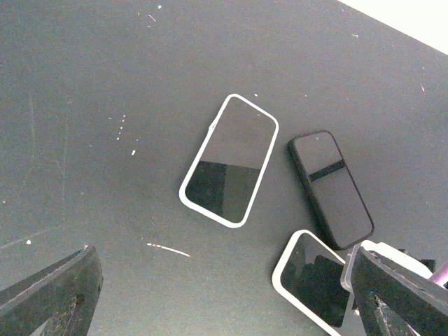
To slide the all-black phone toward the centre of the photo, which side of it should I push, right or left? right
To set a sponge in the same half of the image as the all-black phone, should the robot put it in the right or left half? right
